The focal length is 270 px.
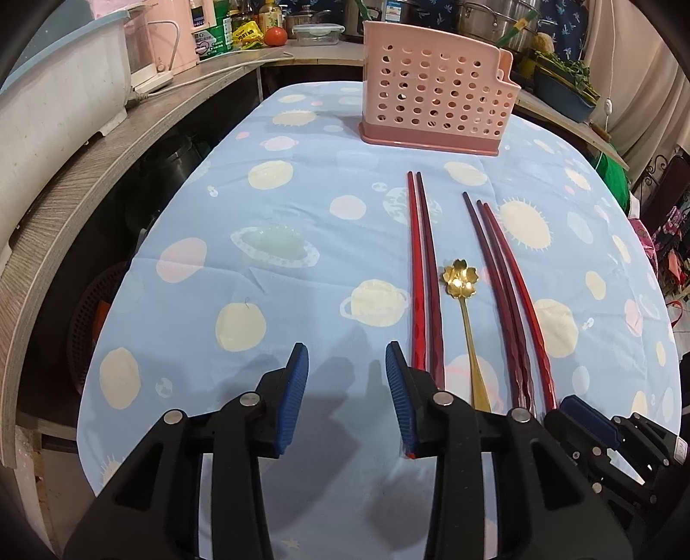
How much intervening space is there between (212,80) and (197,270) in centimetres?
32.1

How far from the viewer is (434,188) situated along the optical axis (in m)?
0.230

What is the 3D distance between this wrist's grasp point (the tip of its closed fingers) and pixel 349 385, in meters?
0.026

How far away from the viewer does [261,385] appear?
8.6 cm

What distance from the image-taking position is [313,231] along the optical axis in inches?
7.77

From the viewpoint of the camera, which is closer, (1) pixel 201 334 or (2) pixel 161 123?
(1) pixel 201 334

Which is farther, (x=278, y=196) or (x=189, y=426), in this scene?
(x=278, y=196)

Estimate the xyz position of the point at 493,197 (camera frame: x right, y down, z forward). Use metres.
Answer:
(0.149, -0.083, 0.229)

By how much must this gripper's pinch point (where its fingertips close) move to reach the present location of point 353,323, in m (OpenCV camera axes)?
(0.005, -0.008, 0.029)

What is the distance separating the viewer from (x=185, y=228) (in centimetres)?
19.8

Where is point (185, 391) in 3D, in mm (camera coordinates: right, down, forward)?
(-98, 69, 131)

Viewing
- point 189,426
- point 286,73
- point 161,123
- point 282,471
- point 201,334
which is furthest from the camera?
point 286,73

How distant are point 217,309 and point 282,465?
106 mm

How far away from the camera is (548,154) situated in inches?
12.24

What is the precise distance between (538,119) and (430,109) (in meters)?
0.500

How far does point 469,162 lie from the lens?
262 millimetres

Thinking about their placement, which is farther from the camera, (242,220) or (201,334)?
(242,220)

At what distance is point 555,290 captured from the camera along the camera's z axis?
17.4 centimetres

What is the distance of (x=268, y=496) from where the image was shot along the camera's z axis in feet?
0.337

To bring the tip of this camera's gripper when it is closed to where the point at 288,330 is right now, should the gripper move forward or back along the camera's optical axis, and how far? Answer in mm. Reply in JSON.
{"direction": "forward", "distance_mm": 25}

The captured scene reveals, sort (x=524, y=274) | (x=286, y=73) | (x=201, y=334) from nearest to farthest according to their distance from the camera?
(x=201, y=334) < (x=524, y=274) < (x=286, y=73)

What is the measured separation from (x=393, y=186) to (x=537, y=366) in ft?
0.631

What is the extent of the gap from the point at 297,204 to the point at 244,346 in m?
0.123

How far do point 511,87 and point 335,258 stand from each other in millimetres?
281

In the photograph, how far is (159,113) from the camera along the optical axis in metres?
0.217

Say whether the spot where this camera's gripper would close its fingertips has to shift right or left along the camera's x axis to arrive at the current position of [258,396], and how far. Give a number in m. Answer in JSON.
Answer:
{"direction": "left", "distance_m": 0.028}

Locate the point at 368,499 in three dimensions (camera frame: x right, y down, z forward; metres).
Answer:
(0.012, 0.117, 0.104)
